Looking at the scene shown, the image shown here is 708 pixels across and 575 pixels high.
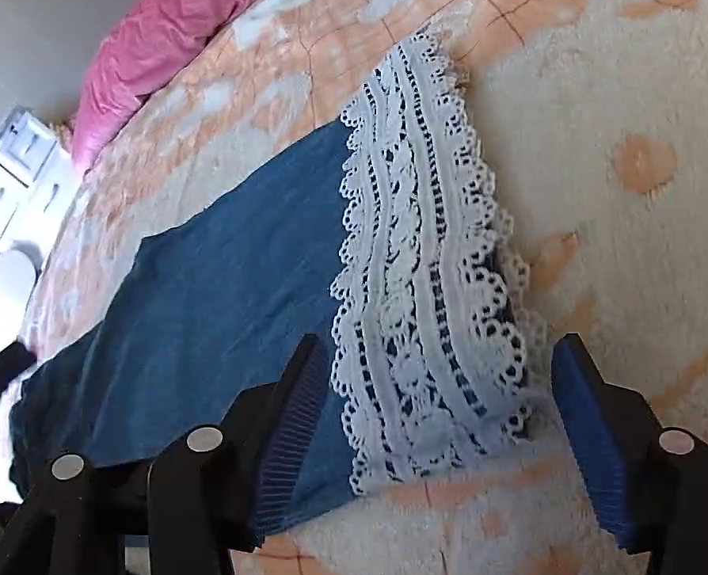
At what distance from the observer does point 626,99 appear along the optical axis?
0.153 metres

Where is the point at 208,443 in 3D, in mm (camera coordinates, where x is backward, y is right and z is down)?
(-82, -26, 28)

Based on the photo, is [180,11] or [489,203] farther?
[180,11]

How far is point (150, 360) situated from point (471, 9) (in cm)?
30.8

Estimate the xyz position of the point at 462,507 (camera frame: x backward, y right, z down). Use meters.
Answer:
(-0.141, 0.031, 0.070)

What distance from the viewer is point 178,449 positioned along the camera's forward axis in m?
0.079

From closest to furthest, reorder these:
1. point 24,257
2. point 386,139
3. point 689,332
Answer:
point 689,332
point 386,139
point 24,257

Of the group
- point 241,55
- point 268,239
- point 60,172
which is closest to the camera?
point 268,239

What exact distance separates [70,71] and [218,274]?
263.5 centimetres

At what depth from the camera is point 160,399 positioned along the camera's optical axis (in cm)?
27.6

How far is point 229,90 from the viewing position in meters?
0.528

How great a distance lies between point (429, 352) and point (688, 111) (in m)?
0.122

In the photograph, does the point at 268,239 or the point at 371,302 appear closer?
the point at 371,302

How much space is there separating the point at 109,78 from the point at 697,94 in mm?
1170

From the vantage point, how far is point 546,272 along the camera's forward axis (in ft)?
0.474

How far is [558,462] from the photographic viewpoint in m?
0.123

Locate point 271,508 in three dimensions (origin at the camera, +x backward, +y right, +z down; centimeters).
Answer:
(-8.0, -1.6, 3.9)

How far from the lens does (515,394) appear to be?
12.4cm

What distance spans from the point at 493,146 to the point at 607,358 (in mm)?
105

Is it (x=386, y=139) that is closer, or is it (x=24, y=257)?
(x=386, y=139)

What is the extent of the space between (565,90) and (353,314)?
0.413 ft

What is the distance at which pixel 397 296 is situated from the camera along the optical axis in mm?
162

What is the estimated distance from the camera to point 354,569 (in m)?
0.167
